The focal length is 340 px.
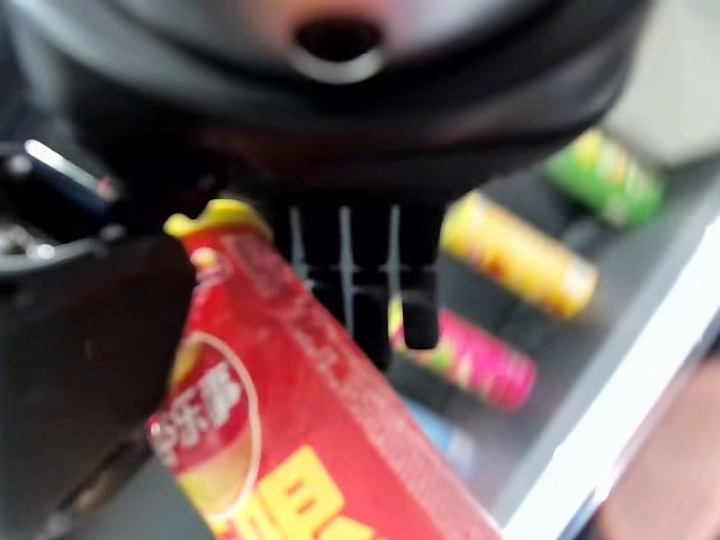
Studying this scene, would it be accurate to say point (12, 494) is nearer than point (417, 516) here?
Yes

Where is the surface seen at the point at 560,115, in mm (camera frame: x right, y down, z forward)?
(32, -26, 54)

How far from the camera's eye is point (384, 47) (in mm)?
43

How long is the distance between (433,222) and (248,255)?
0.05 meters

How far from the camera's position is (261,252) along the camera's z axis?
0.298 feet

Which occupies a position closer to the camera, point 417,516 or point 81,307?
point 81,307

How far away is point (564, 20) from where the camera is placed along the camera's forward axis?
4.2 cm

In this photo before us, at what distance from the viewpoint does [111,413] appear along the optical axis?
6.2 cm

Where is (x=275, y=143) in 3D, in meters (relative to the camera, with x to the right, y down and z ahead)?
(-0.013, -0.022, 0.054)

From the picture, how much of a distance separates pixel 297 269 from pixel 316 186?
0.173 feet

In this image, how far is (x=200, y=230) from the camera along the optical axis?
0.09m

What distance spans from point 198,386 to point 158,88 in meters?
0.06

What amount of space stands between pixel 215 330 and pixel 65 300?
0.03m

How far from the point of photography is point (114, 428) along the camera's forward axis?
63 millimetres

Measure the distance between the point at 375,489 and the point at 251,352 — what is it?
0.04m

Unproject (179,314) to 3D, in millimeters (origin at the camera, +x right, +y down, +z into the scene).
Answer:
(-34, 6, 65)

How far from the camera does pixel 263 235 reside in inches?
3.75

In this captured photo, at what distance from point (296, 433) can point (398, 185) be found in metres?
0.06

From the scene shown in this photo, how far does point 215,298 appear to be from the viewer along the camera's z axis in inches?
3.24

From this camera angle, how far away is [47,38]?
0.04 m

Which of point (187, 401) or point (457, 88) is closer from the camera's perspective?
point (457, 88)
